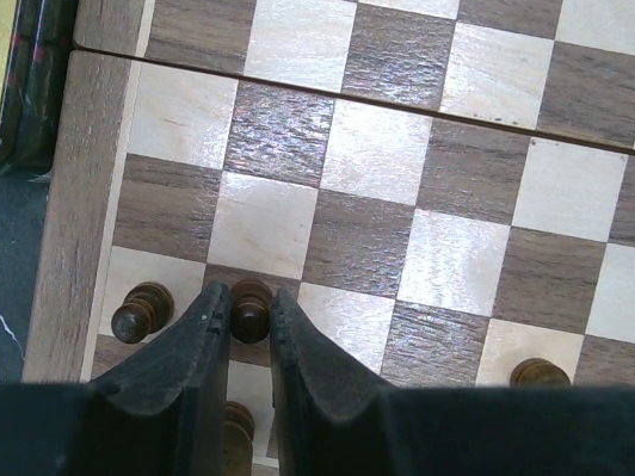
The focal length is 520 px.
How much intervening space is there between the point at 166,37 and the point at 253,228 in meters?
0.07

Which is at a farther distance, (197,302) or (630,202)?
(630,202)

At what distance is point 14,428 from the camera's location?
3.0cm

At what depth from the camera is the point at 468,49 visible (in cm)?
16.4

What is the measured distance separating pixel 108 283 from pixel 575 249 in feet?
0.49

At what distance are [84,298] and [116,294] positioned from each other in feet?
0.04

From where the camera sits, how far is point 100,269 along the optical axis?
0.16m

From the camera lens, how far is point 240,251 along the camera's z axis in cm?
16.2

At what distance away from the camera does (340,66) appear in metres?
0.16

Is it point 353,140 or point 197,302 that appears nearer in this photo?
point 197,302

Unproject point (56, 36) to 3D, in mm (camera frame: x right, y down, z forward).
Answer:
(-77, -60, 144)

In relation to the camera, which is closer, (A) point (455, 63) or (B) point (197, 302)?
(B) point (197, 302)

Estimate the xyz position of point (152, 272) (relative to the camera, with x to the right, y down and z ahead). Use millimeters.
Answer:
(-53, 11, 160)

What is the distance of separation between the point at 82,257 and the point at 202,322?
0.233 feet

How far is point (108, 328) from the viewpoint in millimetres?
160

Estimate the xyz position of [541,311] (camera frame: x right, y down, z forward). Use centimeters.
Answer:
(7.0, 2.3, 17.2)

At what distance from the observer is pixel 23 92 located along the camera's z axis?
131 millimetres

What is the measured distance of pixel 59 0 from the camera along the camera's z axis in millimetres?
142

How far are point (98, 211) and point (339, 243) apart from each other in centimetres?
7.7

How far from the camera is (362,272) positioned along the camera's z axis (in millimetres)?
166

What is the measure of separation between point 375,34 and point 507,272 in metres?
0.09
